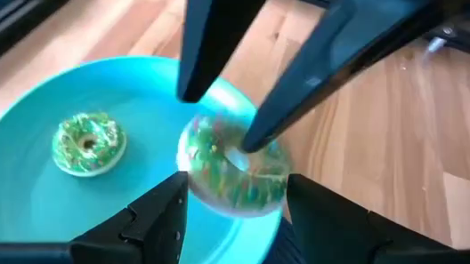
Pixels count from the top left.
Prompt: If the gripper moves right in the camera's view, relative to the green donut near (89, 142) is it heading toward it or away from it? Answer in JSON.
Response: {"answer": "away from it"}

Prompt: If the photo were cut vertically halfway between the green donut near (89, 142) and the cream-frosted sprinkle donut near (233, 175), would the green donut near (89, 142) be on the right or left piece? Answer in JSON.
Response: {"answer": "left"}

Prompt: Pulling the teal plate near (12, 206) to centre it in the picture: is the leading edge its left or right side? Answer in JSON.
Response: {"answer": "right"}

